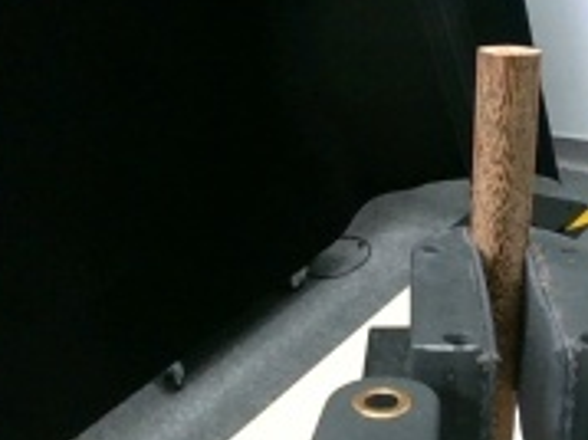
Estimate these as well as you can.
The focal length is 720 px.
Who is nearer to the camera, point <353, 116> or point <123, 50>? -> point <123, 50>
Point <73, 389> and point <136, 54>: distance, in feet? Number only. -> 2.2
please estimate depth for point <18, 116>
Use feet. Number only. -> 4.4
Estimate how far from the lens point <73, 389> is. Use feet. Number only. -> 5.1
what depth is point <139, 369> at
Use feet. Number only. -> 5.3
